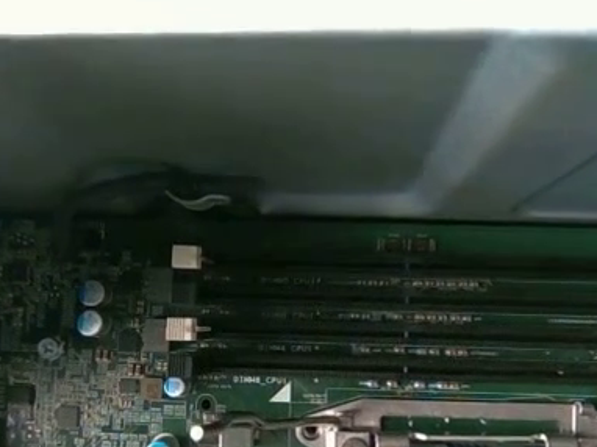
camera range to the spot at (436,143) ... 124 mm.
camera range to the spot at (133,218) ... 196 mm.
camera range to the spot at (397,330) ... 184 mm.
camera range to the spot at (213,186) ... 170 mm.
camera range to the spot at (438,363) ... 181 mm.
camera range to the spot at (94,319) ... 185 mm.
